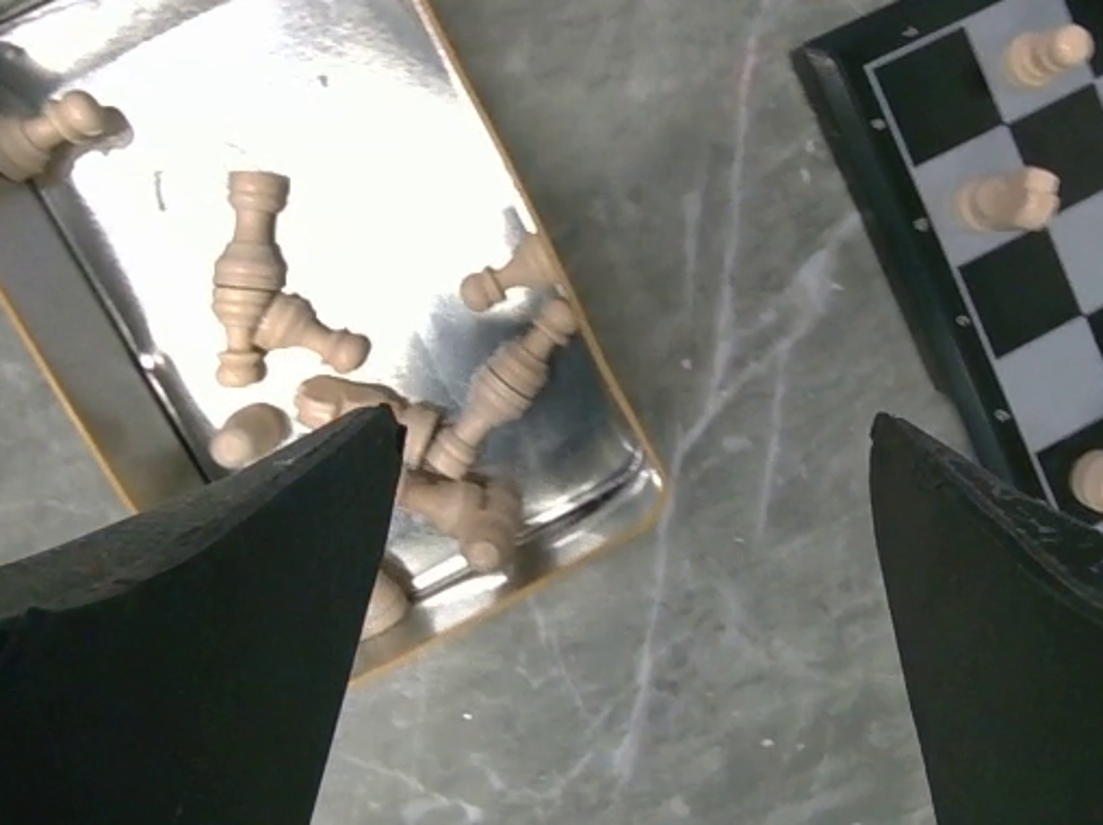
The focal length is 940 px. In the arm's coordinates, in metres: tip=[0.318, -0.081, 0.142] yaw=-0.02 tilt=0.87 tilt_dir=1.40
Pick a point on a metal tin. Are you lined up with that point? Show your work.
Metal tin: at (187, 40)
Spot straight below the gripper: (575, 367)
Gap right in the picture ≈ -0.107 m
Gap up in the picture ≈ 0.090 m
Picture right, in the arm's axes = (cos(yaw), sin(yaw)) = (cos(-0.02), sin(-0.02)) = (1.000, -0.020)
Picture up, in the arm's axes = (-sin(yaw), cos(yaw)) = (0.020, 1.000)
Move = gap right × picture right + gap up × picture up = -0.107 × (1.000, -0.020) + 0.090 × (0.020, 1.000) = (-0.105, 0.092) m
Target = tip + move = (0.318, -0.081) + (-0.105, 0.092) = (0.213, 0.011) m
Distance to move = √((-0.105)² + 0.092²) = 0.140 m
Lined up (within 0.02 m)? 0.140 ≥ 0.02, so no
